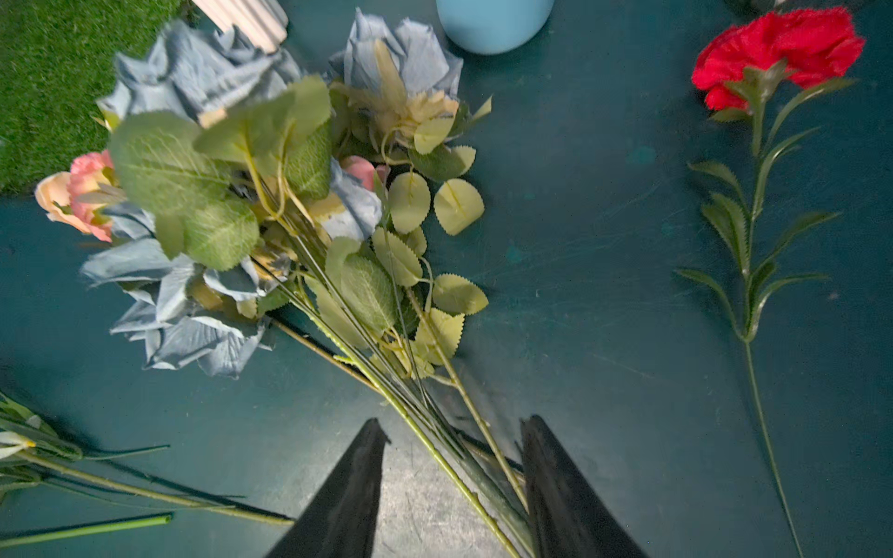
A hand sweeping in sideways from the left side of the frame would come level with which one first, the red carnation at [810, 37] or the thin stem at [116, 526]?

The thin stem

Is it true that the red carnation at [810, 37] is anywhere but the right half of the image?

No

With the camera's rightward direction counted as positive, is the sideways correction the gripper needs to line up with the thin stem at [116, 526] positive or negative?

Negative

